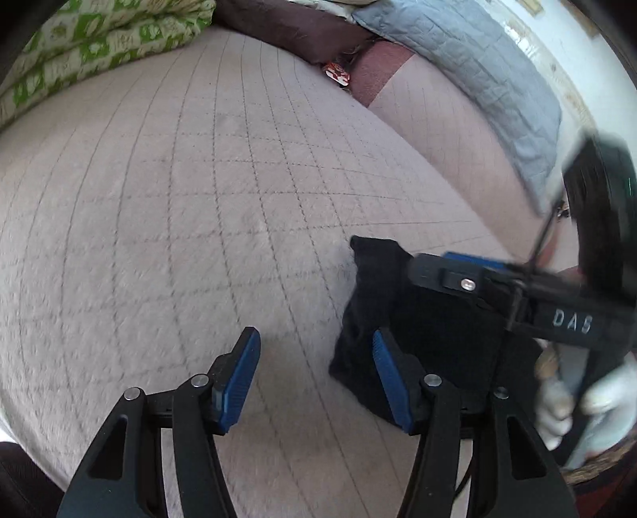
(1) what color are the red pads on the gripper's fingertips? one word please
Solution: blue
(2) Estimate how far from the lens the bed at pixel (198,199) is.
Solution: 0.143 m
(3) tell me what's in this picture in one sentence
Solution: a wrist camera view of black grippers over a pale quilted bed, with a black cloth on it, folded bedding along the far side and a gloved hand at the right.
(4) How far is it from the bed at pixel (198,199) over to the spot at pixel (241,155)?
Solution: 0.061 m
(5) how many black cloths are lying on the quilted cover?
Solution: just one
